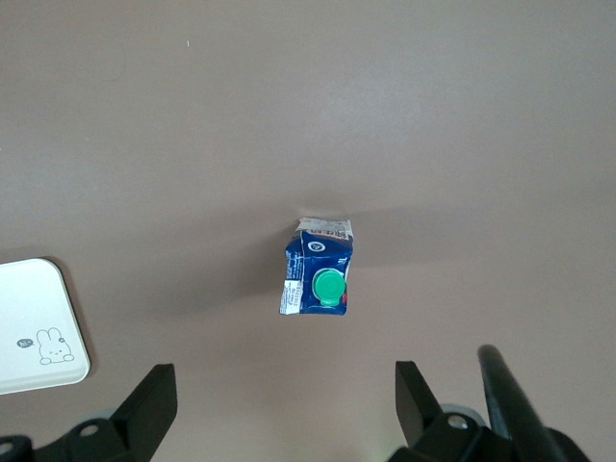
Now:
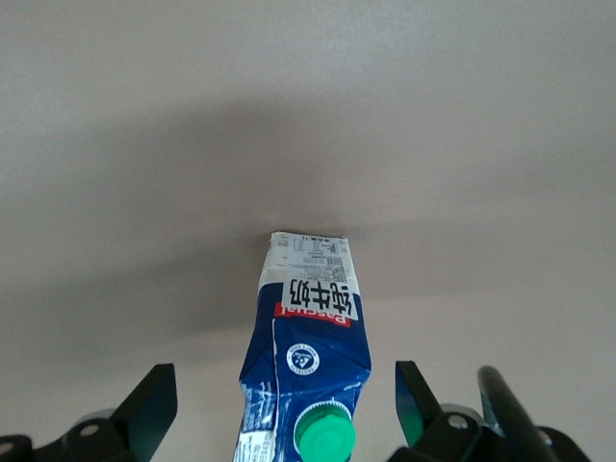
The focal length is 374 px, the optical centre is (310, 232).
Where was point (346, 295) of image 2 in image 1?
[343, 234]
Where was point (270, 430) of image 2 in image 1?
[300, 280]
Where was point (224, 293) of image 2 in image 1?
[269, 263]
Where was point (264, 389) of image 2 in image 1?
[296, 255]
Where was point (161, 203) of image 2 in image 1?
[230, 200]
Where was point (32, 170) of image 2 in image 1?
[155, 182]
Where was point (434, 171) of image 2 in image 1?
[403, 173]
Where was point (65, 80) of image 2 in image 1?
[181, 128]
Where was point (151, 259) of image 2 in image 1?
[222, 239]
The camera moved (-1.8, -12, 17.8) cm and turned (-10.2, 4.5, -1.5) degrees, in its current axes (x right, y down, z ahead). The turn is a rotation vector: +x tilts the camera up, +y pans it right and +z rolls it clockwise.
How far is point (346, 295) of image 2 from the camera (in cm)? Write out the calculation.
In image 1: (343, 234)
Lens distortion: small
With the camera's turn undone = (343, 234) rotated by (10.2, -4.5, 1.5) degrees = (315, 167)
Disparity in y = 167 - 295 = -128 px
Pixels from centre = 167 - 232 = -65 px
Depth = (focal length * move down - pixels from centre * move ahead) / disparity = (374 * (-12) - (-65) * 17.8) / (-128) = (-4488 - (-1157)) / (-128) = -3331 / (-128) = 26.0 cm
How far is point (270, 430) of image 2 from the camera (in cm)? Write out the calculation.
In image 1: (300, 280)
Lens distortion: small
With the camera's turn undone = (300, 280) rotated by (10.2, -4.5, 1.5) degrees = (270, 213)
Disparity in y = 213 - 430 = -217 px
Pixels from centre = 213 - 232 = -19 px
Depth = (focal length * move down - pixels from centre * move ahead) / disparity = (374 * (-12) - (-19) * 17.8) / (-217) = (-4488 - (-338.2)) / (-217) = -4149.8 / (-217) = 19.1 cm
